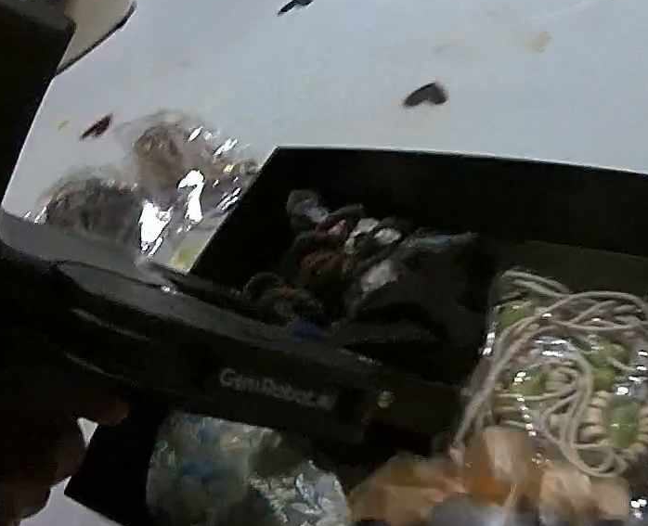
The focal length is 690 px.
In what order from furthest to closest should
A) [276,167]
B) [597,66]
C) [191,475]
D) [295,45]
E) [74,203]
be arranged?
1. [295,45]
2. [74,203]
3. [597,66]
4. [276,167]
5. [191,475]

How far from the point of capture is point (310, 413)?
16.5cm

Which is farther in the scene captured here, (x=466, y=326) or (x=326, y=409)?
(x=466, y=326)

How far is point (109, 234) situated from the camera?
0.424m

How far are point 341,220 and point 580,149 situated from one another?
15.1 cm

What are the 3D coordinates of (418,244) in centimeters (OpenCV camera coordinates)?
(3.7, -0.7, 26.8)

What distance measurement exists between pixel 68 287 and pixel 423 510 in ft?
0.297

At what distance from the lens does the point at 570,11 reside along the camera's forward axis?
44.2 cm

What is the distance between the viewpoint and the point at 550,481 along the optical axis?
124 mm

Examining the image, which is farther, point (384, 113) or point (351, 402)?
point (384, 113)

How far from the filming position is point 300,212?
0.926ft

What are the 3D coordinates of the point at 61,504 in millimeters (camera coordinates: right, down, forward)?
(-136, 112, 313)

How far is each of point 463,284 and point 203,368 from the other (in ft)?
0.466

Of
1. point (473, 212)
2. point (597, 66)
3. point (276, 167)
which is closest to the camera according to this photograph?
point (473, 212)

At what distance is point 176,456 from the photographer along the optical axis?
0.234 meters

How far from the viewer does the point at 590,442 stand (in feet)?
0.669

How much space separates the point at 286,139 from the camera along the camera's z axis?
43.9 centimetres

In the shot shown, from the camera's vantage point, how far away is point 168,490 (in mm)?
228

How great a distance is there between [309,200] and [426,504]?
176 mm

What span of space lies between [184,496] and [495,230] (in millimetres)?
164

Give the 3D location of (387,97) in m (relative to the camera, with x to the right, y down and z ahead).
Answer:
(0.037, -0.106, 0.434)

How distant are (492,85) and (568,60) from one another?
5.2 cm

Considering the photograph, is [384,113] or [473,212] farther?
[384,113]
